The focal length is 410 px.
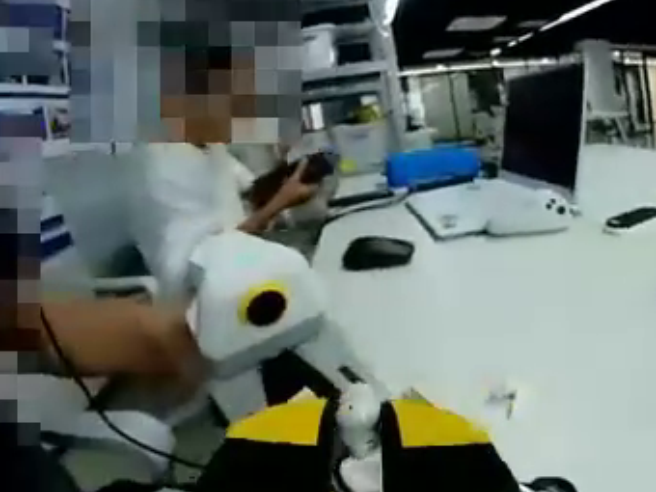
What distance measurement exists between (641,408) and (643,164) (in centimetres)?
99.6

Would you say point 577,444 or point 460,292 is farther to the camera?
point 460,292

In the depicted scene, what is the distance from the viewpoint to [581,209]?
1.982ft

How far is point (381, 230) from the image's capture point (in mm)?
715

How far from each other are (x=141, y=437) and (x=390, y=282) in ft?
1.123

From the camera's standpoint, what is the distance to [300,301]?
8.69 inches

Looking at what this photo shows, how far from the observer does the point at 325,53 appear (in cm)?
194.0

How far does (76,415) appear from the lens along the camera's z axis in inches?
16.80

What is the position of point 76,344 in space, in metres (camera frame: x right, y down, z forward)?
(-0.222, 0.090, 0.302)

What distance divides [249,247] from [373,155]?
199.4 cm

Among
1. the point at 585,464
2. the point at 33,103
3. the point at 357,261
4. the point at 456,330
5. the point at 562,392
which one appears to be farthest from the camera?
the point at 33,103

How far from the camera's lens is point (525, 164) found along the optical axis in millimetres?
740

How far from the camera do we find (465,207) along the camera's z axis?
692mm

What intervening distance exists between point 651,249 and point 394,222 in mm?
454

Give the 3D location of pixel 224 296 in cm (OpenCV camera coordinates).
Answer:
(-5.1, 2.5, 19.8)

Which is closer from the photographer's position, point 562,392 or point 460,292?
point 562,392

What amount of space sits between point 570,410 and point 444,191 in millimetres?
683

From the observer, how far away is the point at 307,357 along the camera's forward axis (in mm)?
236

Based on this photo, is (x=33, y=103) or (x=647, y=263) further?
(x=33, y=103)

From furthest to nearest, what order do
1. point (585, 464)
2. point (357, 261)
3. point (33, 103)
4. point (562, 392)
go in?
point (33, 103) > point (357, 261) > point (562, 392) > point (585, 464)

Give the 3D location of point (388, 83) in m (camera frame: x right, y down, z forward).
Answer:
(0.311, -0.850, 2.007)

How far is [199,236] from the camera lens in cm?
22.7

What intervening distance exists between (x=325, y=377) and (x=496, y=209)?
18.33 inches
